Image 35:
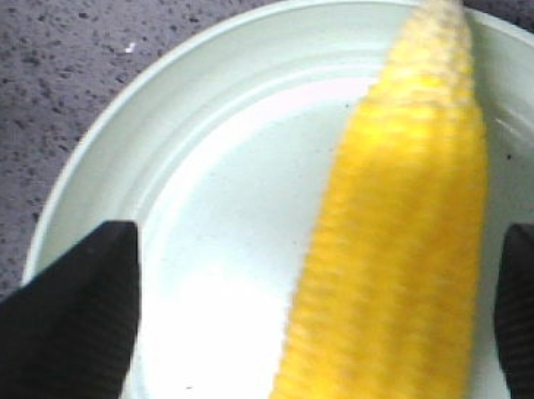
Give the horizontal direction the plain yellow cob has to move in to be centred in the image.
left

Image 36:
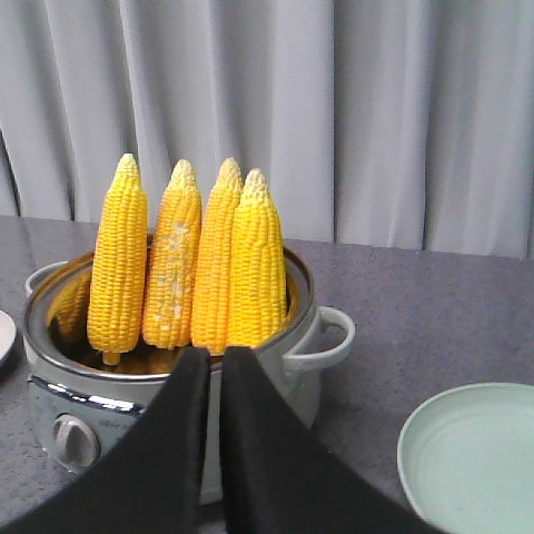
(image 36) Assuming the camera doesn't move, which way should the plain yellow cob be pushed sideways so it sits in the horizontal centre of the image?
right

